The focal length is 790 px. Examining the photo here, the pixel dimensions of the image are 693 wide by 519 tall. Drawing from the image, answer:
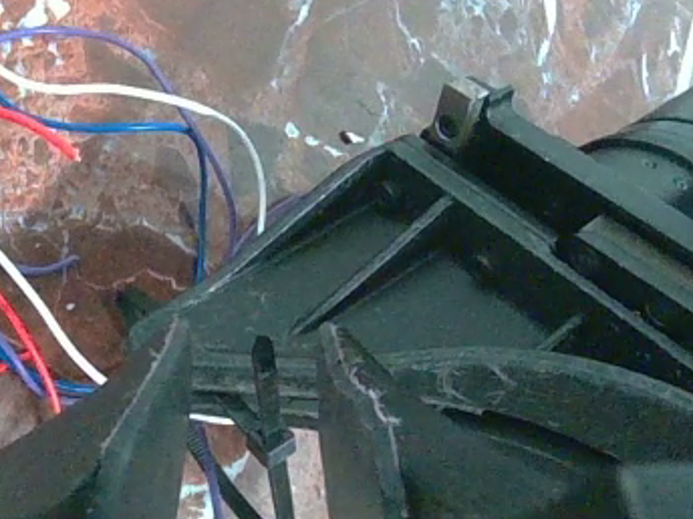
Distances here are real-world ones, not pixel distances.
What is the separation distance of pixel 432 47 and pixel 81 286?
193 mm

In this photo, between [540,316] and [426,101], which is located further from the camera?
[426,101]

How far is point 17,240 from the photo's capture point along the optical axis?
18.9cm

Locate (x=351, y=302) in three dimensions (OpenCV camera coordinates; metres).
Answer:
(0.001, 0.009, 0.172)

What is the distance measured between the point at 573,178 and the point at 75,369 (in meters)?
0.127

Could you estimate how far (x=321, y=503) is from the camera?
251 mm

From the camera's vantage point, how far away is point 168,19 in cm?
23.3

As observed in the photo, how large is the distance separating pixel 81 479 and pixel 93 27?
0.559 ft

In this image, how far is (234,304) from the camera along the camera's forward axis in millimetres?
170

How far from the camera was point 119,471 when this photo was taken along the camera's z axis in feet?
0.257

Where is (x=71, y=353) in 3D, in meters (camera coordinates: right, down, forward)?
(-0.068, 0.023, 0.189)

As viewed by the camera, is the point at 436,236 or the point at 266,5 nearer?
the point at 436,236

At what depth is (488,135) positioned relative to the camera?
0.182 metres

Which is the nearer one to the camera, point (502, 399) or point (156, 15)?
point (502, 399)

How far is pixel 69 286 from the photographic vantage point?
19.7 cm

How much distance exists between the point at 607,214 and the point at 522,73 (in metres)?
0.227

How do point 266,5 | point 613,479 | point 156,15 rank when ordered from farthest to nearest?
point 266,5
point 156,15
point 613,479

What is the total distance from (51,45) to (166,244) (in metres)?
0.063

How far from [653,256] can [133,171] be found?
133 millimetres

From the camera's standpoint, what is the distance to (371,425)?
95 millimetres

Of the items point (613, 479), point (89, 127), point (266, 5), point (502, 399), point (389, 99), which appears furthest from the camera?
point (389, 99)

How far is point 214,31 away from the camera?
24.6cm

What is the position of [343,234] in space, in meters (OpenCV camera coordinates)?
(-0.001, -0.006, 0.187)
